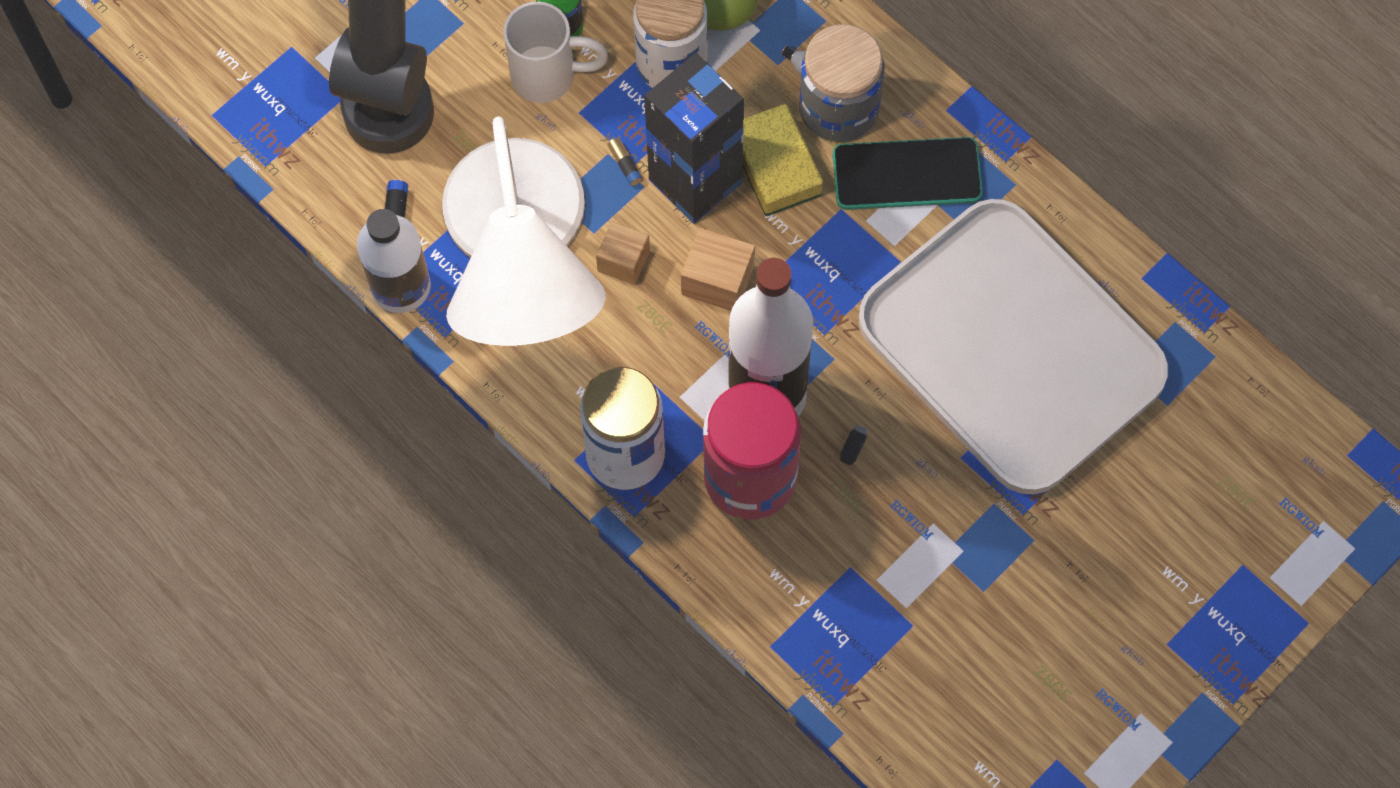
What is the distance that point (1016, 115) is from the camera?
3.477m

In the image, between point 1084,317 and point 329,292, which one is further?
point 329,292

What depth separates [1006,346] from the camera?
8.362ft

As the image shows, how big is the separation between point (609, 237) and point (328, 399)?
2.937 ft

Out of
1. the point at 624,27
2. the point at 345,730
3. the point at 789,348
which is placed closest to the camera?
the point at 789,348

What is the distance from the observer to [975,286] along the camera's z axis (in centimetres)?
257.1

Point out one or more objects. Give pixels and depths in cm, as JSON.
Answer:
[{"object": "sponge", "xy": [778, 161], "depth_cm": 258.5}, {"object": "battery", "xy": [624, 161], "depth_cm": 260.8}]

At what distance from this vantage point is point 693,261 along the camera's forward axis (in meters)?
2.530

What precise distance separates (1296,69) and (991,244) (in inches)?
42.71

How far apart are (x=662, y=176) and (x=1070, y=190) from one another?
0.410 metres

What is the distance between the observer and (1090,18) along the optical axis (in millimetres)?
3527

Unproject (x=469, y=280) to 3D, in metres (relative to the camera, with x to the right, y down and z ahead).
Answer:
(-0.203, -0.100, 2.295)

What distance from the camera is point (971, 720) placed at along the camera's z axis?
242.2 cm

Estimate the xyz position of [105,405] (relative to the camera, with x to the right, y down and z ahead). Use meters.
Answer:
(-0.762, 0.015, 3.340)

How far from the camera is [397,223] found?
2438mm

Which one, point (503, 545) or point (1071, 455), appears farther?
point (503, 545)

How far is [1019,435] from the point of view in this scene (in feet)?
8.256

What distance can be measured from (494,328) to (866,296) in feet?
1.456
